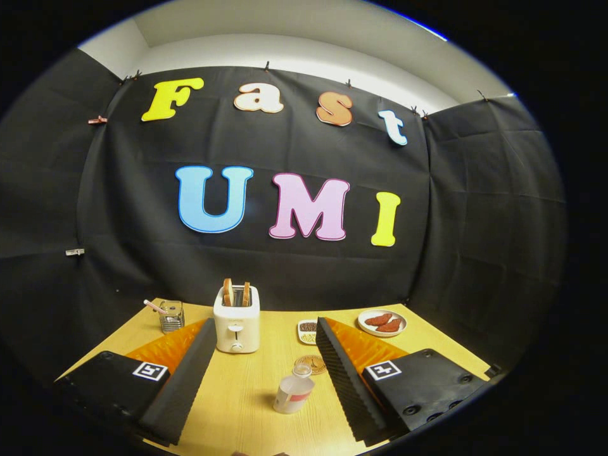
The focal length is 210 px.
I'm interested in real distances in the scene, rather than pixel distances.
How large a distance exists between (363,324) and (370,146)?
37.04 inches

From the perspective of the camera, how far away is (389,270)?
103.6cm

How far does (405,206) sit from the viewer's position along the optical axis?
1.052 m

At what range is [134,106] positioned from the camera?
1.912ft

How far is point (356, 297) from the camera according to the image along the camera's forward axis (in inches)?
38.43

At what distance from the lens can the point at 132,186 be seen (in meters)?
0.627

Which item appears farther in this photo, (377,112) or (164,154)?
(377,112)

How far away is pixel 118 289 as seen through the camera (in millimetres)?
606

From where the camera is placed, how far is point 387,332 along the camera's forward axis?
0.597m

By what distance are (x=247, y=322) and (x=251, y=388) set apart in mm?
196

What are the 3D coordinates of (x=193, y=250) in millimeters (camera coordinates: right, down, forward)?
(-432, 100, 730)

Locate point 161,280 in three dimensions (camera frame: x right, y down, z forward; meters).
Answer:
(-0.581, 0.247, 0.683)

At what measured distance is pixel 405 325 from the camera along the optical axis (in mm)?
618

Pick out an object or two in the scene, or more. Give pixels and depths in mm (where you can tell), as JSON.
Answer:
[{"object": "small clear bottle", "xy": [294, 392]}, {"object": "round brownish coaster", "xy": [311, 365]}, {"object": "clear glass cup", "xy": [172, 315]}, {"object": "white toaster", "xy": [237, 324], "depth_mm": 432}, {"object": "wooden table", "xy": [246, 405]}]

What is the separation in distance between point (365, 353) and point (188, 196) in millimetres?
824

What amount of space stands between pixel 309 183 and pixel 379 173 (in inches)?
15.68

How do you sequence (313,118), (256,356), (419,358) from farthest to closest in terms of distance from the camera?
1. (313,118)
2. (256,356)
3. (419,358)

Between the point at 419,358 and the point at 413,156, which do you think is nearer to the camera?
the point at 419,358
